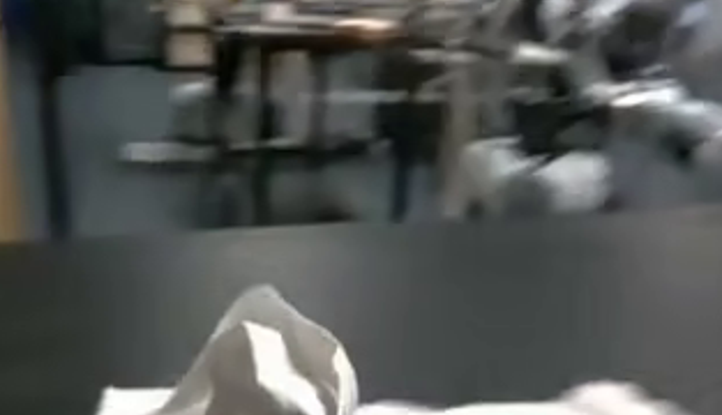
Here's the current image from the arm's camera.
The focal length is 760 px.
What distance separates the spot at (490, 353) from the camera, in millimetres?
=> About 483 millimetres
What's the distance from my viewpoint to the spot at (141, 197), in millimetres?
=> About 3065 millimetres
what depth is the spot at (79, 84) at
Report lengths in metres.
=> About 5.055 metres
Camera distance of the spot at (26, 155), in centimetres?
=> About 349.2 centimetres
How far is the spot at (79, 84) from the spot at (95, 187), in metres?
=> About 2.191 metres
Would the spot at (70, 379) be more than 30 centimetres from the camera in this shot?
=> Yes
